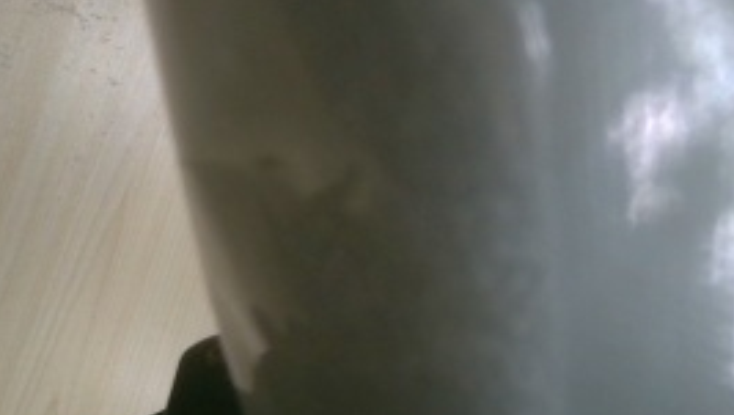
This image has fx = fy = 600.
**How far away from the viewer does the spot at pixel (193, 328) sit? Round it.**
Looks like 40 centimetres.

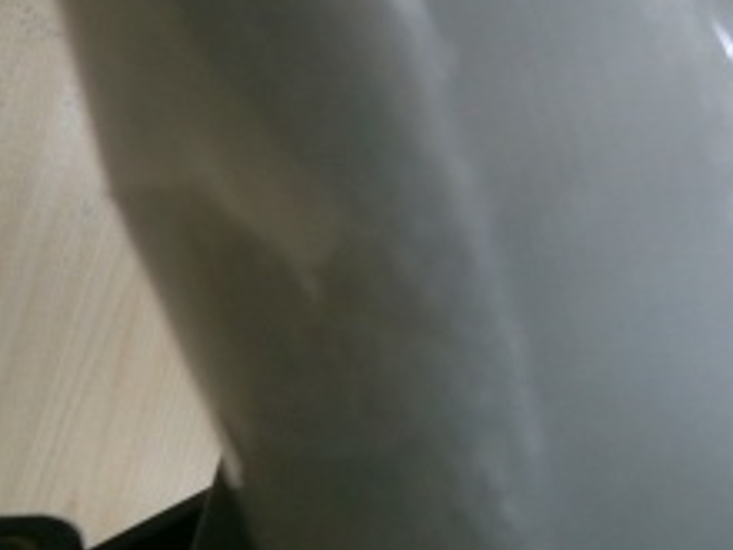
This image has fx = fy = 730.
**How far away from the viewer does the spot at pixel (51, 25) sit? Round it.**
Looks like 21 centimetres.

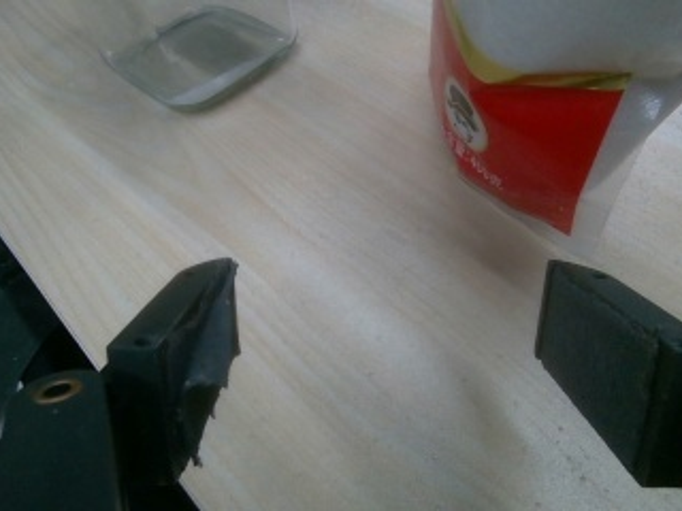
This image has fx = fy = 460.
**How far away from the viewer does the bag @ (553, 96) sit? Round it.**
Looks like 10 centimetres.

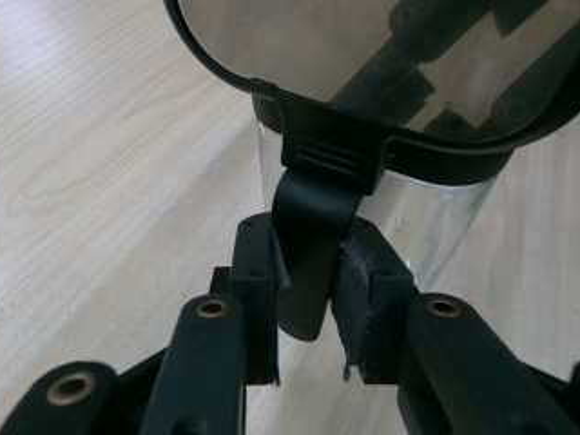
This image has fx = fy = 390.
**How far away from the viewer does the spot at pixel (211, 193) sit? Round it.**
Looks like 19 centimetres.

